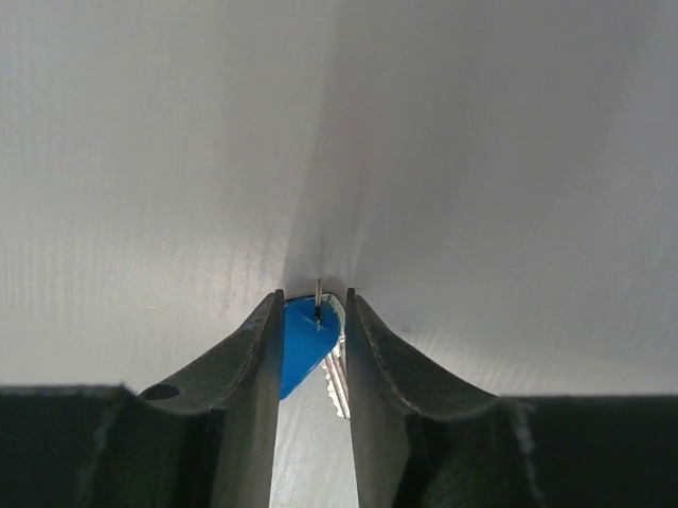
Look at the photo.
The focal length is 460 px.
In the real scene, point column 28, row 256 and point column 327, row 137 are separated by 12 cm, point to point.
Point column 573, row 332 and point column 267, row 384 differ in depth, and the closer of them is point column 267, row 384.
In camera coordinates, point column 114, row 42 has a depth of 14 cm.
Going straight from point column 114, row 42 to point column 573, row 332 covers 18 cm.
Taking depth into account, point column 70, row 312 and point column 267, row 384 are 12 cm apart.
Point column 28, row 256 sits 17 cm from the camera.
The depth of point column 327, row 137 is 14 cm.
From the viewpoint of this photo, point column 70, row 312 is 17 cm away.
